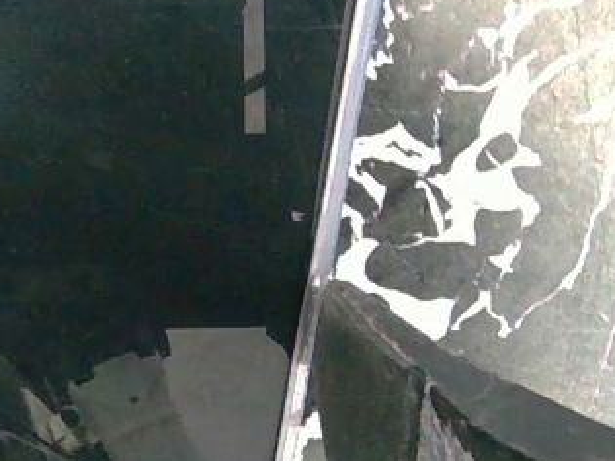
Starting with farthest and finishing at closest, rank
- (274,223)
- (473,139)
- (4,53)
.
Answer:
1. (473,139)
2. (274,223)
3. (4,53)

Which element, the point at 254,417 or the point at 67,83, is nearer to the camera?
the point at 67,83

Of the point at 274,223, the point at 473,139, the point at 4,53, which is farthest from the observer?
the point at 473,139

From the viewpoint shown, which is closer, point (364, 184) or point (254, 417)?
point (254, 417)

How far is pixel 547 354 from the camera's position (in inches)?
7.60

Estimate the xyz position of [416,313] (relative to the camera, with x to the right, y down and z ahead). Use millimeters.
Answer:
(23, 18, 196)

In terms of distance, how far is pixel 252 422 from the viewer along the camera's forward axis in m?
0.14

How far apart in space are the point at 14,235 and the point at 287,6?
0.06 metres

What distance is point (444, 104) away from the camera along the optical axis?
18.6 cm

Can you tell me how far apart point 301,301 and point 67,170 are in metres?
0.04

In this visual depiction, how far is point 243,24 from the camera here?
12.1 centimetres

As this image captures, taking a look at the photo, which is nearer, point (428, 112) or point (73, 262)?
point (73, 262)

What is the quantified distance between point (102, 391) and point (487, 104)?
99mm

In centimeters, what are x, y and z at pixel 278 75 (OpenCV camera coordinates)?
(-0.5, -2.3, 12.6)

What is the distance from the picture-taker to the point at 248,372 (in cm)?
14.2

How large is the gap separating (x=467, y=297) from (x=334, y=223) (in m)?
0.06

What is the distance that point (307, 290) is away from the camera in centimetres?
14.1

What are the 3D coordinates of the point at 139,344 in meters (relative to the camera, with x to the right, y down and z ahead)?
(-0.028, 0.019, 0.137)

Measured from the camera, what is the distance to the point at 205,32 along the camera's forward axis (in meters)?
0.12

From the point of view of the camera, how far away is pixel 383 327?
120mm

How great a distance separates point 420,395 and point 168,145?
54mm

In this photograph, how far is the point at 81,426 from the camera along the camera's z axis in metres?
0.14

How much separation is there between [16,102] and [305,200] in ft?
0.15
